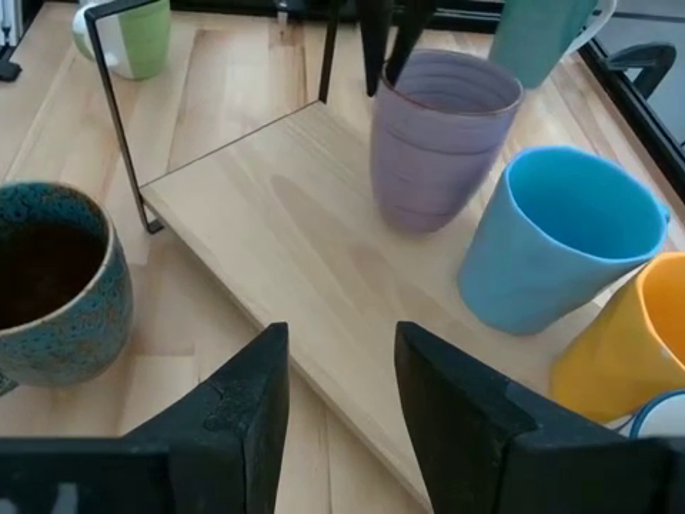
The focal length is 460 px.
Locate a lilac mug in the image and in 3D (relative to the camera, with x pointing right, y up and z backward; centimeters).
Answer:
(441, 136), at (5.7, 7.0, -27.5)

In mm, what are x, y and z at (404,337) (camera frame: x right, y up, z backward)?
(13, -17, -100)

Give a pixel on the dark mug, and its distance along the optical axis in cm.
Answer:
(7, 286), 26.6 cm

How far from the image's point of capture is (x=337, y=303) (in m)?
0.313

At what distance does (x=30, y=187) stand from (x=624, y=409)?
342 millimetres

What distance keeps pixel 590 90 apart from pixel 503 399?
66.6 centimetres

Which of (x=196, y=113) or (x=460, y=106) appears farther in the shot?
(x=196, y=113)

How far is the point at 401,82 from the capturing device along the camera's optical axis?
0.311m

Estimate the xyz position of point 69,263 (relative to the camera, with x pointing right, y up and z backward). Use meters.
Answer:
(-0.175, -0.004, -0.281)

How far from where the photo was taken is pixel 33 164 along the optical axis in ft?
1.294

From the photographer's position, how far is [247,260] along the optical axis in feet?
1.051

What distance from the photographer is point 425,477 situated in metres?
0.088

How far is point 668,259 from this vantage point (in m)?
0.249

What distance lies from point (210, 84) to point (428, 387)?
1.632ft

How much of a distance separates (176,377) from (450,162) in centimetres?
22.7

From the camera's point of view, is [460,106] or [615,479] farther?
[460,106]

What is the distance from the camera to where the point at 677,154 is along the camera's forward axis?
1.733 feet

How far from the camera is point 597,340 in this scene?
0.262 metres

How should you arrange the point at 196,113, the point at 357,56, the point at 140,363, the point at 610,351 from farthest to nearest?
the point at 357,56 → the point at 196,113 → the point at 140,363 → the point at 610,351
